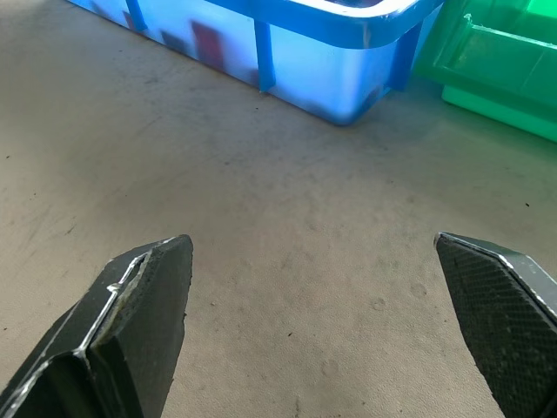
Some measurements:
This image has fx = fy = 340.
Locate the green bin with one point. Write "absent" for anything that's not in the picture. -> <505, 87>
